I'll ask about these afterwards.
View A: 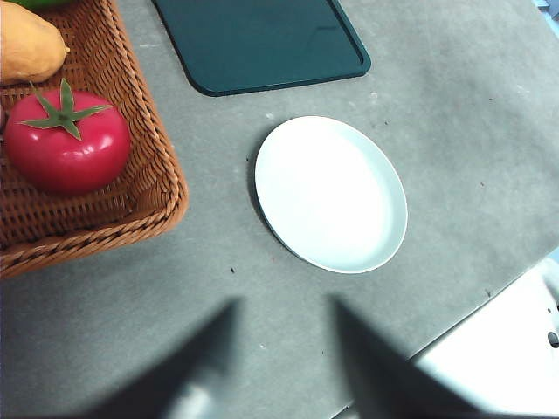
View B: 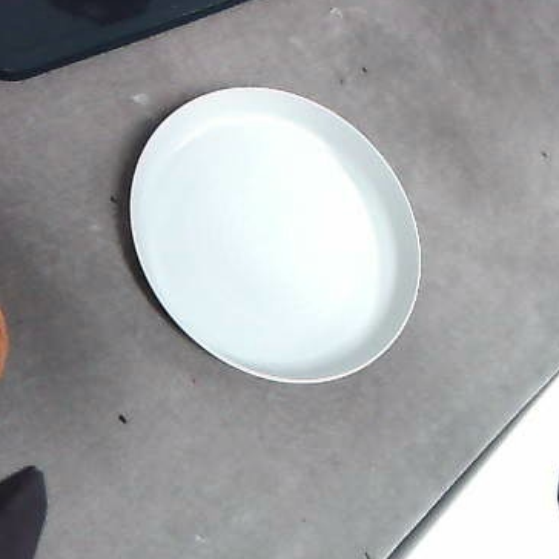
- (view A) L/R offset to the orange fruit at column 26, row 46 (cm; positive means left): 20.1
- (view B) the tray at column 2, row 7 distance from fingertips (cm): 36.9
